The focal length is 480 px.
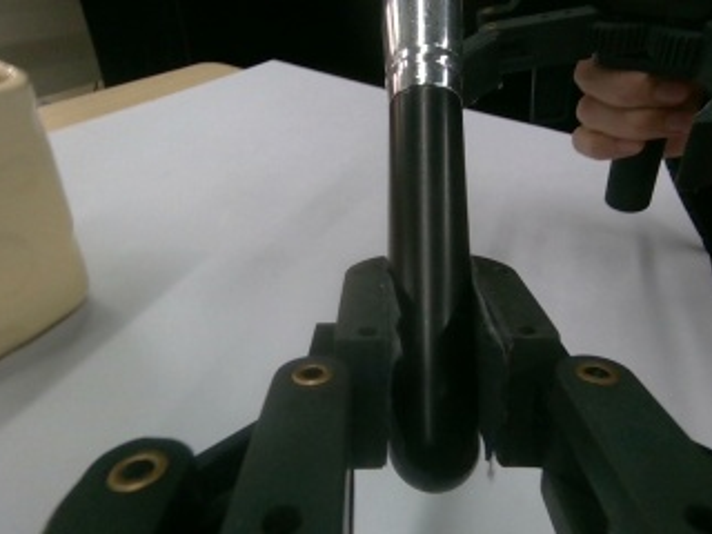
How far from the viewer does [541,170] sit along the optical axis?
428 millimetres

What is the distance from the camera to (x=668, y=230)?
0.362m

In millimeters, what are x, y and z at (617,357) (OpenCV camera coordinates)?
(138, 48, 247)

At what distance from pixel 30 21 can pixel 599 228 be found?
1.673 metres

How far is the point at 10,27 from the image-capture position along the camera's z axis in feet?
4.502

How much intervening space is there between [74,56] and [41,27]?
129mm

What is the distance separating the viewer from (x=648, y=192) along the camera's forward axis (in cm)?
25.8

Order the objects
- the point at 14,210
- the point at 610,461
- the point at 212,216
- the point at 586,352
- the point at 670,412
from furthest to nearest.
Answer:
the point at 212,216 > the point at 586,352 > the point at 670,412 > the point at 14,210 > the point at 610,461

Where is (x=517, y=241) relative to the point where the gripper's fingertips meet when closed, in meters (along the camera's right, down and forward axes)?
(0.097, -0.025, 0.217)

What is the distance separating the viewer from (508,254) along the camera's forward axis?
31.6 centimetres

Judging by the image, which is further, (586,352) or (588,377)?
(586,352)

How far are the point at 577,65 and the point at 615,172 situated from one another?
6.7 cm

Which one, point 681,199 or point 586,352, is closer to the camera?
point 586,352

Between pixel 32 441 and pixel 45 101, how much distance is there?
66.45 inches

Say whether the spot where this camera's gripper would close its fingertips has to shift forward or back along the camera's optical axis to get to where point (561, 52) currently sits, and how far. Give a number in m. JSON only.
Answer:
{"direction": "forward", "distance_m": 0.090}

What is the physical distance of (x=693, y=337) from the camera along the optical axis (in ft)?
0.871

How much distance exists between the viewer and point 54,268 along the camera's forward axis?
21.3cm

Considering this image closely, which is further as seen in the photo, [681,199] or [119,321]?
[681,199]

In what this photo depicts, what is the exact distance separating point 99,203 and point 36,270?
12.3cm

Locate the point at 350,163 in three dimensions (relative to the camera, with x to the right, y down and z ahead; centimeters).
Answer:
(-0.4, -8.6, 40.3)

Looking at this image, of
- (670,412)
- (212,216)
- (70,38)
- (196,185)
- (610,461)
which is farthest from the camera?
(70,38)

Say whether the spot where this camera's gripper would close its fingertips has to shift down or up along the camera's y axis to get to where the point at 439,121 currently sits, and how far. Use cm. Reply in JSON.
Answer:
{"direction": "up", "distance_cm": 3.3}

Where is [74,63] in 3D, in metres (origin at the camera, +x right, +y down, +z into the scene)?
(-0.897, -0.651, 1.582)

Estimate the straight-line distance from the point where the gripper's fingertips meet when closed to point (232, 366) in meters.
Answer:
0.135

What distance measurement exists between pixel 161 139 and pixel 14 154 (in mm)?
234

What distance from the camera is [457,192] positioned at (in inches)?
3.28

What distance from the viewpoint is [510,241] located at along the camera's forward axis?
33.0 cm
